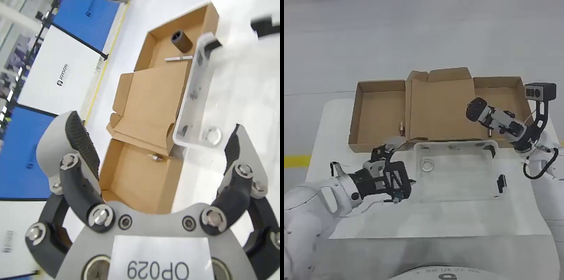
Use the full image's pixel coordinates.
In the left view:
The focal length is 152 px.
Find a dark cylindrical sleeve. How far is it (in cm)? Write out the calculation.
Pixel: (181, 41)
Endpoints: (174, 33), (189, 51)
Apparent size = √((189 - 174)² + (51 - 33)²) = 23 px
Physical size ≈ 8.2 cm
Depth = focal length × physical size / apparent size = 152 × 8.2 / 23 = 54.2 cm
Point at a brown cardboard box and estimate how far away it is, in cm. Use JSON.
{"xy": [148, 96], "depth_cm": 55.2}
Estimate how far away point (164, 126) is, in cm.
45.8
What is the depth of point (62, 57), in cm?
257.1
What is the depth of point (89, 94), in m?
3.004
